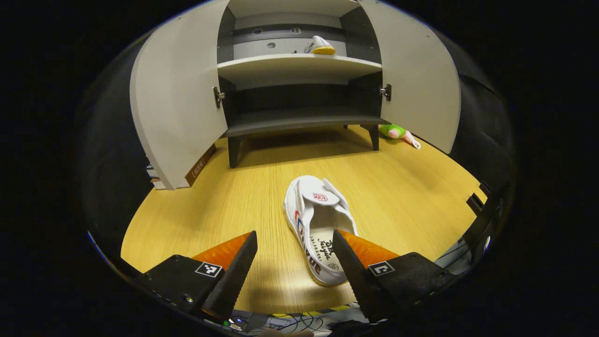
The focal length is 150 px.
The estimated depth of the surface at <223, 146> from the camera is 0.543 meters.
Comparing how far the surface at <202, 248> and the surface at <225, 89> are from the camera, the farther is the surface at <225, 89>.
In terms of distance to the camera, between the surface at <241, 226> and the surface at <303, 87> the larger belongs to the surface at <303, 87>.
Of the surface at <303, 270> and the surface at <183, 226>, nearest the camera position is the surface at <303, 270>.
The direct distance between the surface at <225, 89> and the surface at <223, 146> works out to 0.290 meters.
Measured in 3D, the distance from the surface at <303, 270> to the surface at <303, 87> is 0.628 meters.
